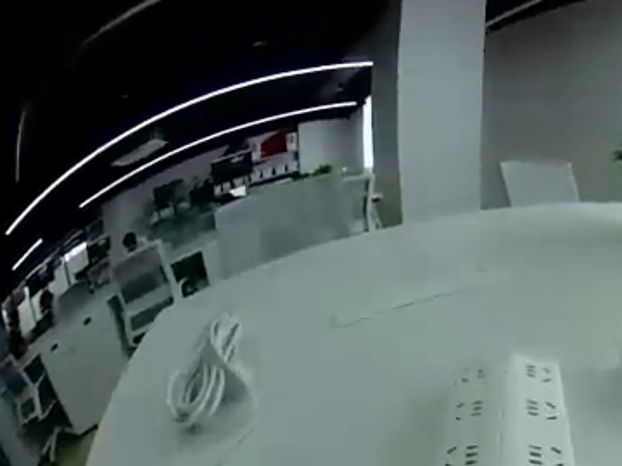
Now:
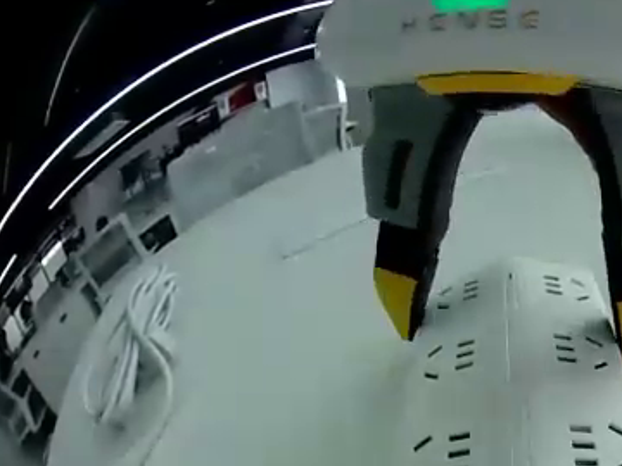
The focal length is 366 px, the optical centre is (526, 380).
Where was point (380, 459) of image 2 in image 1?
[423, 463]
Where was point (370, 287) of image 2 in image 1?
[413, 360]
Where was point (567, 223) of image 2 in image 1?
[553, 323]
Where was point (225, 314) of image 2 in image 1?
[295, 362]
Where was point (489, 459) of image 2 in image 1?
[488, 454]
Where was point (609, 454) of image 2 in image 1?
[548, 457]
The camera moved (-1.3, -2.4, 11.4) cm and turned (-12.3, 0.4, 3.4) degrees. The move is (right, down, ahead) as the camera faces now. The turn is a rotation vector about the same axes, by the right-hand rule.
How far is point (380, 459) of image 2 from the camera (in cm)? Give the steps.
Match in image 1: (423, 463)
Lens distortion: too large to triangulate
Depth ≈ 14.4 cm
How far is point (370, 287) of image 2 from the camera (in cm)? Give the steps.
Match in image 1: (413, 360)
Lens distortion: too large to triangulate
Depth ≈ 23.1 cm
